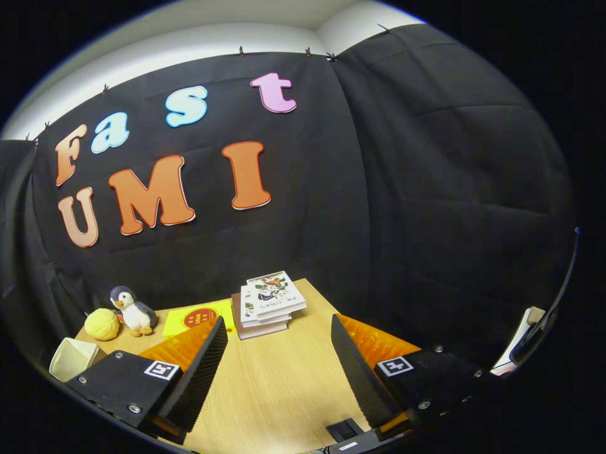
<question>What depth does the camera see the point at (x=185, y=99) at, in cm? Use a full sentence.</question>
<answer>The estimated depth of the point at (x=185, y=99) from the camera is 62.6 centimetres.</answer>
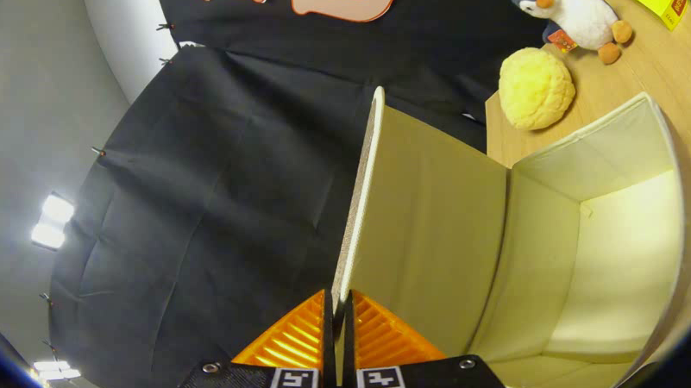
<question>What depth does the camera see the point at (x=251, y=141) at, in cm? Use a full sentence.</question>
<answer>The estimated depth of the point at (x=251, y=141) from the camera is 90.3 centimetres.</answer>
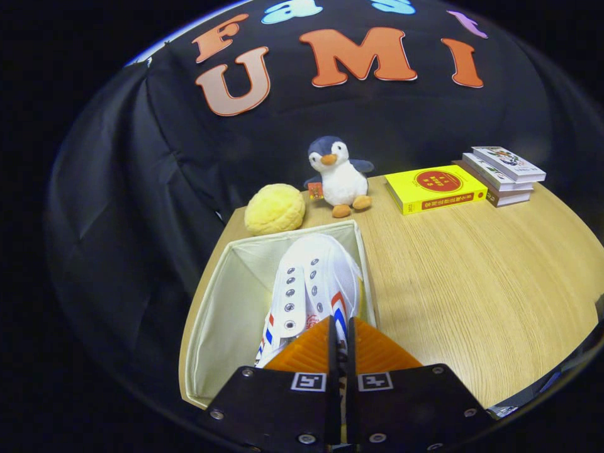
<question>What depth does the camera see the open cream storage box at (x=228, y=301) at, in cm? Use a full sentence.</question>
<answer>The estimated depth of the open cream storage box at (x=228, y=301) from the camera is 25.7 centimetres.</answer>
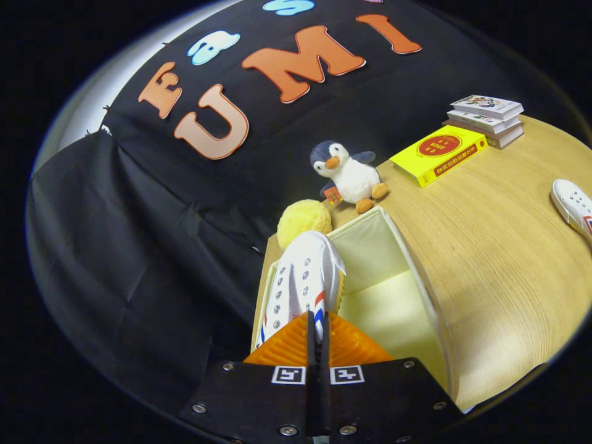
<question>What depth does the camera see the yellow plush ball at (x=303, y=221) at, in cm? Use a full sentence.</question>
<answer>The estimated depth of the yellow plush ball at (x=303, y=221) from the camera is 49.6 centimetres.</answer>
